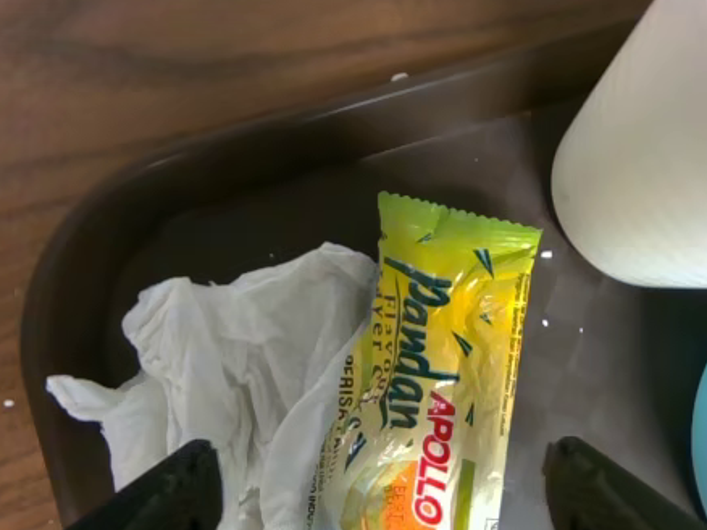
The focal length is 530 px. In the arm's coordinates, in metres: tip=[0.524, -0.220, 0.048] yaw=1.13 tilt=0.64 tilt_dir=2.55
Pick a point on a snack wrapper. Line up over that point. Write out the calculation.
Snack wrapper: pixel (410, 472)
Spot straight below the gripper: (365, 451)
Error right in the image ≈ 0.011 m
Error up in the image ≈ -0.006 m
Image right, in the arm's axes = (cos(yaw), sin(yaw)) = (cos(1.13), sin(1.13)) = (0.427, 0.904)
Image up, in the arm's axes = (-sin(yaw), cos(yaw)) = (-0.904, 0.427)
Move = error right · image right + error up · image up = 0.011 · (0.427, 0.904) + (-0.006) · (-0.904, 0.427) = (0.010, 0.007) m
Goal = tip + move = (0.524, -0.220) + (0.010, 0.007) = (0.534, -0.213) m
Distance to move = √(0.010² + 0.007²) = 0.012 m
Lined up before the move (within 0.02 m)? 0.012 < 0.02, so yes
